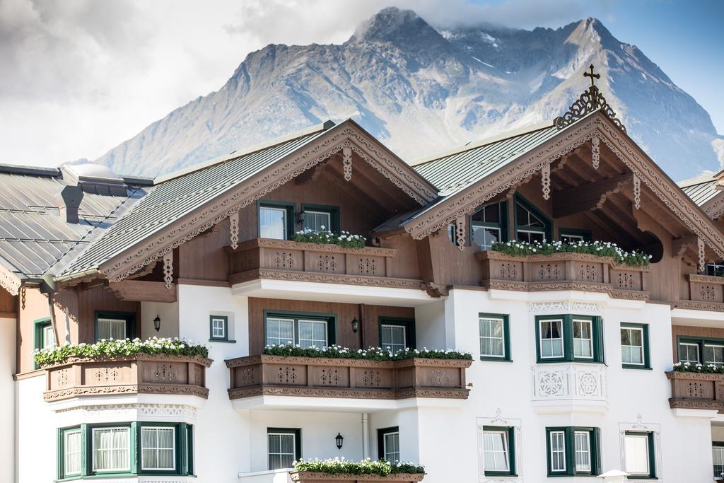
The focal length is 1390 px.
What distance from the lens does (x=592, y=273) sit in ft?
139

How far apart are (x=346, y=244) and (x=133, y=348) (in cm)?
742

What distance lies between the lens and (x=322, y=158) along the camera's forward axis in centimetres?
3925

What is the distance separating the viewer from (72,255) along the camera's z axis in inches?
1576

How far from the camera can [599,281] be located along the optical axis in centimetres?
4259

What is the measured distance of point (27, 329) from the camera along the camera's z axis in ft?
131

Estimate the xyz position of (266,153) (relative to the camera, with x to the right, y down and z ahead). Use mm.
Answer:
(-2844, -2643, 41500)

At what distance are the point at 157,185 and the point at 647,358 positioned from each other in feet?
56.4

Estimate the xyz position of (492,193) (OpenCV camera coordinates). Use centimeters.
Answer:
(387, -143, 4116)

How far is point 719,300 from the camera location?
153 ft

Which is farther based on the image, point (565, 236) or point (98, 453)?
point (565, 236)

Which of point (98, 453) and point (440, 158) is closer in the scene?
point (98, 453)

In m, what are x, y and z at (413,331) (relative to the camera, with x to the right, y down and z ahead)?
(1.61, 2.78, 42.97)

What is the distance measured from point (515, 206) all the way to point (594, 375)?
622cm

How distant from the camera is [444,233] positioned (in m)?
41.5

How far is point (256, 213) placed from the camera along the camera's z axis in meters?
40.4

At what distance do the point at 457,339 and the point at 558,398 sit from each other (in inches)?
140

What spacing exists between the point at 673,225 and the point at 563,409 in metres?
7.74

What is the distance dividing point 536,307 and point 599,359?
2433 mm

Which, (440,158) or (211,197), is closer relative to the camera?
(211,197)

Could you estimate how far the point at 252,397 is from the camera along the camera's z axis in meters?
37.8
